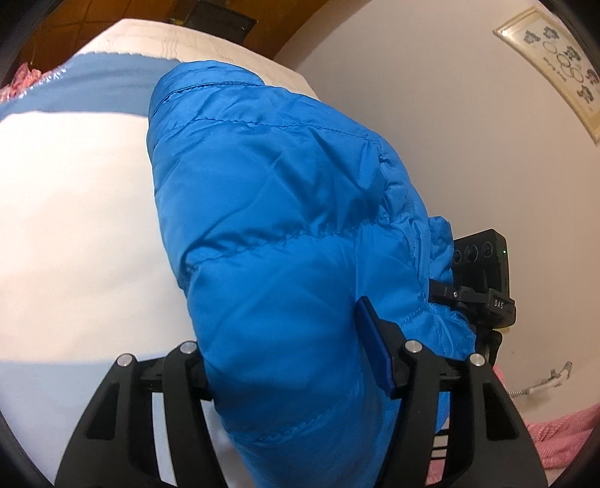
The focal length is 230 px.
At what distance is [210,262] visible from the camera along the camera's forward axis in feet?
0.288

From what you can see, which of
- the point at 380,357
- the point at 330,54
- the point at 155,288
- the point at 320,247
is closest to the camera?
the point at 380,357

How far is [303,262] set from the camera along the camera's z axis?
0.104 meters

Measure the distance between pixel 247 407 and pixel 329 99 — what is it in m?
1.756

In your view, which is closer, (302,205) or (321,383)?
(321,383)

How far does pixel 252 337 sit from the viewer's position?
0.267 ft

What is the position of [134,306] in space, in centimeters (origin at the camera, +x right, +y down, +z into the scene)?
(-13.8, 4.9, 14.9)

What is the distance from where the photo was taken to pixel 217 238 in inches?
3.58

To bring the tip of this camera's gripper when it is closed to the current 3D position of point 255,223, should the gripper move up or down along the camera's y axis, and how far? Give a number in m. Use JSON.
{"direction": "up", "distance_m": 0.045}

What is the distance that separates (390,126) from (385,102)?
0.186 metres

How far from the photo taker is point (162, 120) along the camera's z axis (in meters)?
0.122

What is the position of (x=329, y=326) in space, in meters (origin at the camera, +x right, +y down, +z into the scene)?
(0.013, 0.036, 0.101)

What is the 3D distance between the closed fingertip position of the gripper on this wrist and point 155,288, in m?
0.133

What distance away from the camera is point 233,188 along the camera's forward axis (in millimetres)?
101

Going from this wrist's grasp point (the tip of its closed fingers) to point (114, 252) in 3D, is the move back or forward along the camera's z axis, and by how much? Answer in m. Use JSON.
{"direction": "forward", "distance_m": 0.027}

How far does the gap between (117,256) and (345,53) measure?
199.1 cm

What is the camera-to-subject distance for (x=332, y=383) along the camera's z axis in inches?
3.70

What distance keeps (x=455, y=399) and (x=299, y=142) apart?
14.7 cm

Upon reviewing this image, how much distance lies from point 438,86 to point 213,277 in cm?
138.2

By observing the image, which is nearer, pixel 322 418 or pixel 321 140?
pixel 322 418

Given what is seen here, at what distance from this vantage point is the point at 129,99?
228 millimetres

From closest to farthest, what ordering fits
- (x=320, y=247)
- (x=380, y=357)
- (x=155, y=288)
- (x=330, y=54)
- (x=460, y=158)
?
(x=380, y=357)
(x=320, y=247)
(x=155, y=288)
(x=460, y=158)
(x=330, y=54)

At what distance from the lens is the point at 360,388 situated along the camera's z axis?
0.101 metres

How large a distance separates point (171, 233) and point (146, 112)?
29.7 centimetres

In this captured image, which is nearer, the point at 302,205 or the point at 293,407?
the point at 293,407

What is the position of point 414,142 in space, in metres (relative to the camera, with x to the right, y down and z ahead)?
(0.571, -0.531, 0.976)

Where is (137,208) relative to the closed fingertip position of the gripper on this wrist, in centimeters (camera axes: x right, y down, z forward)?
(-16.7, -7.4, 5.9)
